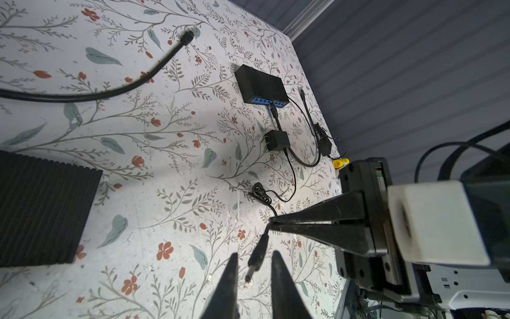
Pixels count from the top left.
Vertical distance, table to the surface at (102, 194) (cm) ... 0.0
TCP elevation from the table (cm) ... 13.7
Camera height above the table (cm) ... 21.5
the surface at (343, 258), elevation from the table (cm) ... 13.0
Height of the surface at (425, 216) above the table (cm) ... 20.8
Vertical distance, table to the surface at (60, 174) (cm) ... 2.7
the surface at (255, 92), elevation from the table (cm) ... 2.6
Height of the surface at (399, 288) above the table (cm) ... 17.3
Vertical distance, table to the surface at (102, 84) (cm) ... 0.0
